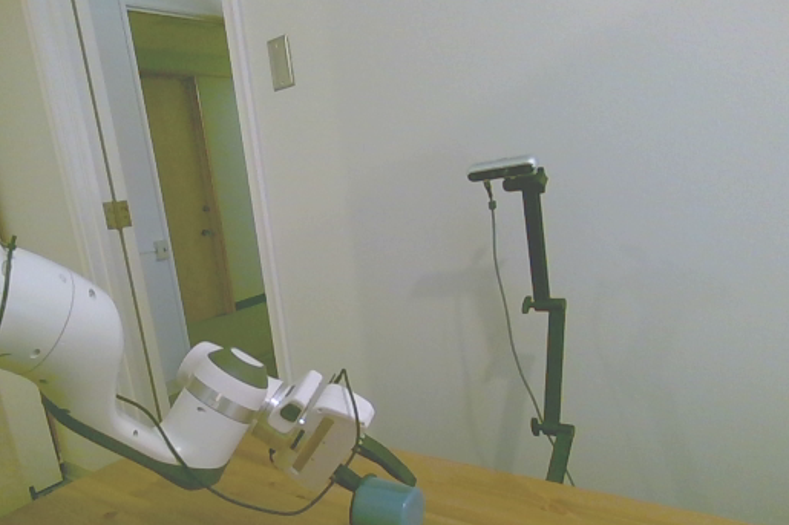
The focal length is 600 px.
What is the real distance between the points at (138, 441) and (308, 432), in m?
0.238
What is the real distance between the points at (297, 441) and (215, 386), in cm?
16.1
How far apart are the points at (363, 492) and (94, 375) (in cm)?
43.1
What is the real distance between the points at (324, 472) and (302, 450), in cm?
4.3
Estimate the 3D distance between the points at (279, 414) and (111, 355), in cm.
26.8
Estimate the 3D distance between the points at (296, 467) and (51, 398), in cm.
38.7
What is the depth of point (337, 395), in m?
0.775
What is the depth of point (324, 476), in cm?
85.7
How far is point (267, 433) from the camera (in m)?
0.809
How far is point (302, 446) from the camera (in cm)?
84.0
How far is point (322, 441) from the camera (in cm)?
81.3
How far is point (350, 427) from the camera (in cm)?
77.4
